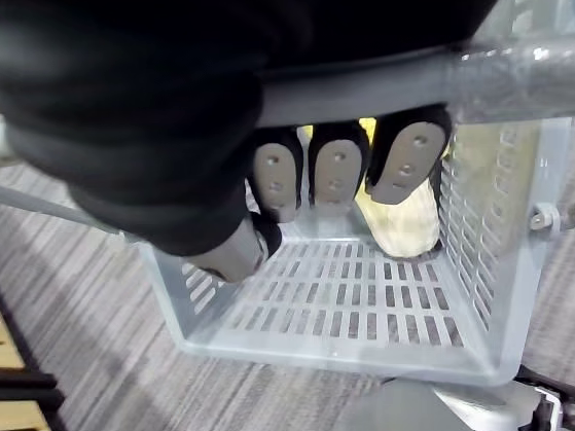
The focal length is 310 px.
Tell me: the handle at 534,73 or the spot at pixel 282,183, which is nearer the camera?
The handle at 534,73 is closest.
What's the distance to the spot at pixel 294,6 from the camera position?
0.052 m or so.
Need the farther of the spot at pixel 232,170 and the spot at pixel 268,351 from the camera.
The more distant is the spot at pixel 268,351.
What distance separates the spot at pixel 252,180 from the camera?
Estimated at 0.092 m.
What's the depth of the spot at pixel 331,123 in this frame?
The depth is 0.077 m.
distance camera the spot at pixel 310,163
Its depth is about 0.093 m.
